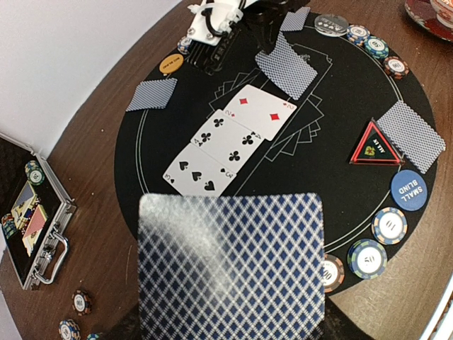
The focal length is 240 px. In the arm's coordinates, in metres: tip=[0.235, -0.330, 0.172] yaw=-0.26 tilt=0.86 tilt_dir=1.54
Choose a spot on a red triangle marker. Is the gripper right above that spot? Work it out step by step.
Red triangle marker: at (375, 150)
Going straight down, the gripper lands at: (235, 300)
Offset right in the picture ≈ 0.131 m
Offset up in the picture ≈ 0.137 m
Picture right, in the arm's axes = (cos(yaw), sin(yaw)) = (cos(-0.26), sin(-0.26)) = (0.966, -0.257)
Picture up, in the arm's axes = (-sin(yaw), cos(yaw)) = (0.257, 0.966)
Move = offset right × picture right + offset up × picture up = 0.131 × (0.966, -0.257) + 0.137 × (0.257, 0.966) = (0.162, 0.099) m
Goal = tip + move = (0.235, -0.330) + (0.162, 0.099) = (0.397, -0.231) m
Length of the move = √(0.162² + 0.099²) = 0.190 m
Lined up (within 0.02 m)? 0.190 ≥ 0.02, so no
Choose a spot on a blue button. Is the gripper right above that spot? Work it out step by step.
Blue button: at (409, 190)
Going straight down, the gripper lands at: (235, 300)
Offset right in the picture ≈ 0.164 m
Offset up in the picture ≈ 0.084 m
Picture right, in the arm's axes = (cos(yaw), sin(yaw)) = (cos(-0.26), sin(-0.26)) = (0.966, -0.257)
Picture up, in the arm's axes = (-sin(yaw), cos(yaw)) = (0.257, 0.966)
Move = offset right × picture right + offset up × picture up = 0.164 × (0.966, -0.257) + 0.084 × (0.257, 0.966) = (0.180, 0.039) m
Goal = tip + move = (0.235, -0.330) + (0.180, 0.039) = (0.415, -0.291) m
Length of the move = √(0.180² + 0.039²) = 0.184 m
Lined up (within 0.02 m)? 0.184 ≥ 0.02, so no
